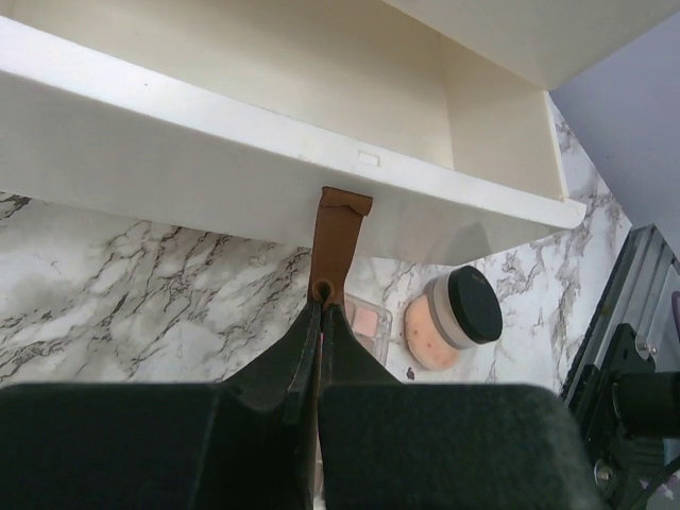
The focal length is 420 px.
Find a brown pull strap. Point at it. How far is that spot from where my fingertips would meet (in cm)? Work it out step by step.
Where the fingertips would meet: at (324, 313), depth ≈ 14.9 cm
Brown pull strap: at (341, 213), depth ≈ 14.7 cm
Forward = object depth − fingertip depth = 14.7 − 14.9 = -0.2 cm
Right of the fingertips ≈ 0.6 cm
Down from the fingertips ≈ -3.5 cm
Straight-line distance = √(forward² + right² + down²) = √((-0.2)² + 0.6² + (-3.5)²) = 3.6 cm
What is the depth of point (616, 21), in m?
0.176
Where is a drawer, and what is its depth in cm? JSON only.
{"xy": [199, 114], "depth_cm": 11.1}
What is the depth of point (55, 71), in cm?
9.6
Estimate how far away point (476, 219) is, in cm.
17.5
